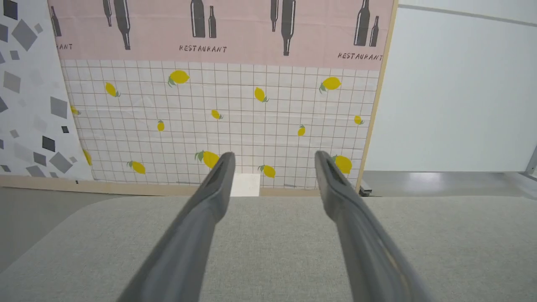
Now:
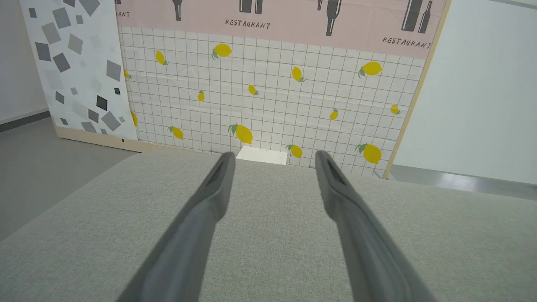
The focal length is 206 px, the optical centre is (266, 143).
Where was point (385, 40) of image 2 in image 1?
[340, 56]
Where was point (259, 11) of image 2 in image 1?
[214, 36]
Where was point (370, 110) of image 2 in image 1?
[335, 122]
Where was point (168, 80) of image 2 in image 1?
[122, 112]
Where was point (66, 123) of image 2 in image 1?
[8, 170]
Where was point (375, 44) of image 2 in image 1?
[331, 60]
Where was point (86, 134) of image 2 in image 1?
[33, 180]
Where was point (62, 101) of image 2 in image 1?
[1, 146]
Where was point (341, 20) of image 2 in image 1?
[296, 40]
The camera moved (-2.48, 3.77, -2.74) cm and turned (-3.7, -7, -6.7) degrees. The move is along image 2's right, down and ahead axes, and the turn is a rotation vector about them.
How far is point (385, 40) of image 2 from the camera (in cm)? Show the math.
Same point in image 1: (340, 56)
Lens distortion: small
Corrected for the turn = (340, 56) rotated by (3.7, 7, 6.7) degrees = (384, 46)
Parallax in y = 46 - 40 = 6 px, too small to triangulate
Depth by eye ≈ 72.7 cm
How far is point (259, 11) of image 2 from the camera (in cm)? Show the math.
Same point in image 1: (214, 36)
Lens distortion: small
Corrected for the turn = (214, 36) rotated by (3.7, 7, 6.7) degrees = (252, 17)
Parallax in x = 252 - 259 = -7 px, too small to triangulate
Depth by eye ≈ 74.4 cm
